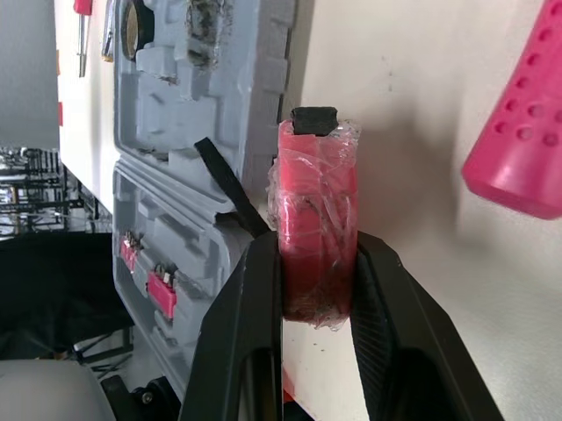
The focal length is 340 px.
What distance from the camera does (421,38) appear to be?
0.303ft

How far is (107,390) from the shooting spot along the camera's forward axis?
230mm

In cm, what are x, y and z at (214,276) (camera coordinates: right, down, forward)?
(-3.4, 3.5, 18.4)

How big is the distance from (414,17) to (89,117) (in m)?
0.485

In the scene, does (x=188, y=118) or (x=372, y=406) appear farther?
(x=188, y=118)

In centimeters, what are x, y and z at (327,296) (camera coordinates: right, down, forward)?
(1.1, 1.9, 7.7)

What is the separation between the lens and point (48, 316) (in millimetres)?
826

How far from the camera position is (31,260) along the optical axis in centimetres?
81.9

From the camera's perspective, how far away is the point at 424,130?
0.094 m

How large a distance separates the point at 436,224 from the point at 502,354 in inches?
1.41

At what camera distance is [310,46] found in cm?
12.4

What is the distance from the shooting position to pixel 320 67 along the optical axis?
121 mm

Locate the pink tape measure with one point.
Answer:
(318, 202)

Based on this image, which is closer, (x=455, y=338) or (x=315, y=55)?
(x=455, y=338)

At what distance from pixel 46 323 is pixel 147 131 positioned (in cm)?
80.9

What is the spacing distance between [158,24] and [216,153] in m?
0.146

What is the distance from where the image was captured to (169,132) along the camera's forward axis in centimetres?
22.5

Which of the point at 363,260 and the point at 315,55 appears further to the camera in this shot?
the point at 315,55
